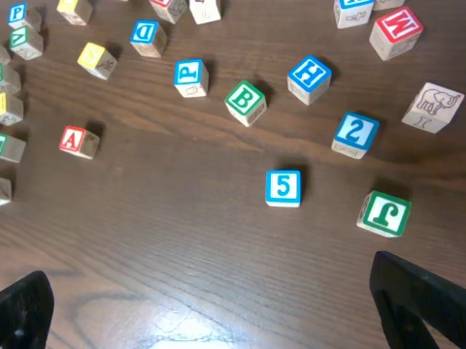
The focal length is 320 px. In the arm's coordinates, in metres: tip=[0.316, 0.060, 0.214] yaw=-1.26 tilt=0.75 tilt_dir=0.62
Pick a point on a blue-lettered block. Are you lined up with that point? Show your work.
Blue-lettered block: at (283, 179)
Spot straight below the gripper: (263, 271)
Error right in the image ≈ 0.025 m
Error up in the image ≈ 0.080 m
Image right, in the arm's axes = (cos(yaw), sin(yaw)) = (cos(-1.26), sin(-1.26)) = (0.306, -0.952)
Image up, in the arm's axes = (-sin(yaw), cos(yaw)) = (0.952, 0.306)
Move = error right × image right + error up × image up = 0.025 × (0.306, -0.952) + 0.080 × (0.952, 0.306) = (0.084, 0.001) m
New position = tip + move = (0.316, 0.060) + (0.084, 0.001) = (0.400, 0.061) m
Distance to move = √(0.084² + 0.001²) = 0.084 m
Lined up (within 0.02 m)? 0.084 ≥ 0.02, so no
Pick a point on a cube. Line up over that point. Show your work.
Cube: at (398, 27)
Spot straight below the gripper: (263, 271)
Error right in the image ≈ 0.136 m
Error up in the image ≈ 0.215 m
Image right, in the arm's axes = (cos(yaw), sin(yaw)) = (cos(-1.26), sin(-1.26)) = (0.306, -0.952)
Image up, in the arm's axes = (-sin(yaw), cos(yaw)) = (0.952, 0.306)
Move = error right × image right + error up × image up = 0.136 × (0.306, -0.952) + 0.215 × (0.952, 0.306) = (0.246, -0.064) m
New position = tip + move = (0.316, 0.060) + (0.246, -0.064) = (0.562, -0.004) m
Distance to move = √(0.246² + (-0.064)²) = 0.254 m
Lined up before moving (within 0.02 m)? 0.254 ≥ 0.02, so no
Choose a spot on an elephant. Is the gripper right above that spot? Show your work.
Elephant: at (437, 100)
Spot straight below the gripper: (263, 271)
Error right in the image ≈ 0.154 m
Error up in the image ≈ 0.140 m
Image right, in the arm's axes = (cos(yaw), sin(yaw)) = (cos(-1.26), sin(-1.26)) = (0.306, -0.952)
Image up, in the arm's axes = (-sin(yaw), cos(yaw)) = (0.952, 0.306)
Move = error right × image right + error up × image up = 0.154 × (0.306, -0.952) + 0.140 × (0.952, 0.306) = (0.180, -0.104) m
New position = tip + move = (0.316, 0.060) + (0.180, -0.104) = (0.496, -0.044) m
Distance to move = √(0.180² + (-0.104)²) = 0.208 m
Lined up (within 0.02 m)? 0.208 ≥ 0.02, so no
